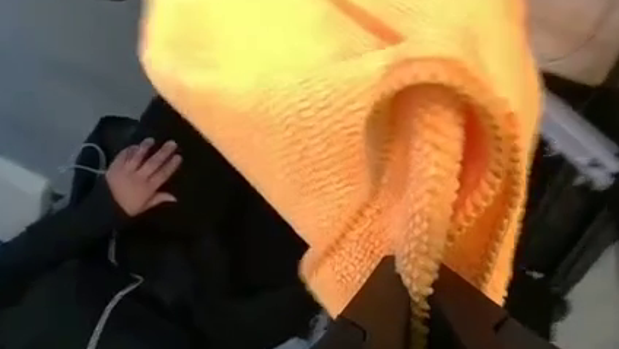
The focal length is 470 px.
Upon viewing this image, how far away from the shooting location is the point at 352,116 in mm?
100

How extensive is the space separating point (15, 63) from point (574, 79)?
198.0 centimetres

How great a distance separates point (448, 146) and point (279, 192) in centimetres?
4.5

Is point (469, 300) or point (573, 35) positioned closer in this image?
point (469, 300)

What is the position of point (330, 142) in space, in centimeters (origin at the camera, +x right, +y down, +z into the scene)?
(0.5, -0.7, 10.5)

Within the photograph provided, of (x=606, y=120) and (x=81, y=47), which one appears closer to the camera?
(x=606, y=120)

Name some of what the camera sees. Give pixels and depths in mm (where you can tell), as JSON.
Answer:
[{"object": "person", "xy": [114, 262]}, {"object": "orange towel", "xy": [424, 248], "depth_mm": 85}]

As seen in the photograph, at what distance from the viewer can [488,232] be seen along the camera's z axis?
97mm

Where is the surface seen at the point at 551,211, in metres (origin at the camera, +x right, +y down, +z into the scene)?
(0.236, 0.035, 0.438)

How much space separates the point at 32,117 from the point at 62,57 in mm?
395

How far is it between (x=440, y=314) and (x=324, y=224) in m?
0.04

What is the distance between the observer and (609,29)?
35.1 cm

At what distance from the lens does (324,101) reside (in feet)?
0.34

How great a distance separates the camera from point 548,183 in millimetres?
417

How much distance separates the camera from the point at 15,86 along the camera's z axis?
194.9 centimetres

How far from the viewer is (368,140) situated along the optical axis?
0.328 feet

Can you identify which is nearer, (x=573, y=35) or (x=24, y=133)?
(x=573, y=35)

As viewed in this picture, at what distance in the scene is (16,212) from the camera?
0.82 metres
